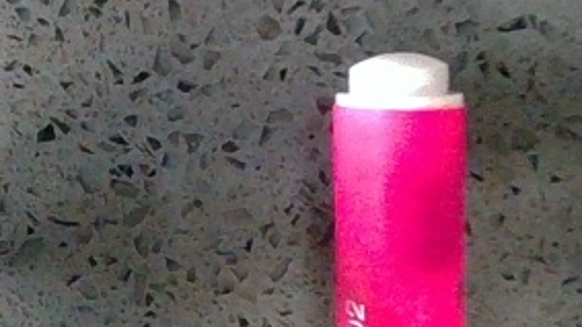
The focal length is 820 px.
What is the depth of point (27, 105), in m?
0.105
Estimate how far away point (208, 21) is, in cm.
10.3
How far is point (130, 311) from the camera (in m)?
0.104
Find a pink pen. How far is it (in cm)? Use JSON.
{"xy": [397, 126], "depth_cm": 9.0}
